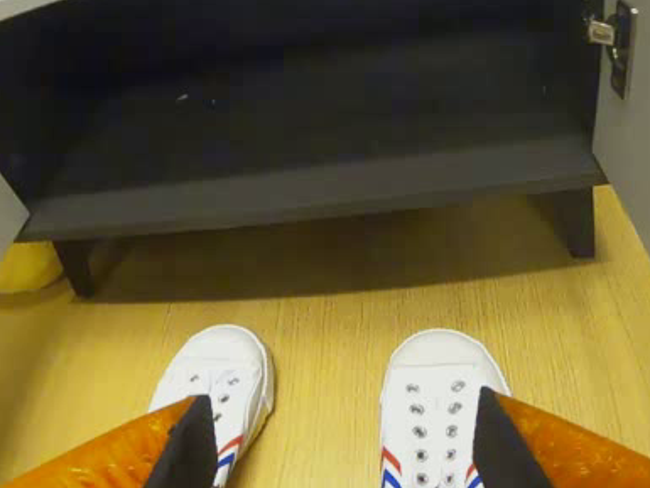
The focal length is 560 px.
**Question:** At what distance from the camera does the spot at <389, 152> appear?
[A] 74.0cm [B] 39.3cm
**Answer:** [B] 39.3cm

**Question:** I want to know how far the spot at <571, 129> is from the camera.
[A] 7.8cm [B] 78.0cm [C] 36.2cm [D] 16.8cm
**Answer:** [C] 36.2cm

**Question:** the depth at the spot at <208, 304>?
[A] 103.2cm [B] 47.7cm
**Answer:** [B] 47.7cm

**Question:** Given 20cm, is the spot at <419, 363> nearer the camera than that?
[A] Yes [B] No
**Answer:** [B] No

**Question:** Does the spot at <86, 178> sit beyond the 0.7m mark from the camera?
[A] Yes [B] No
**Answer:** [B] No

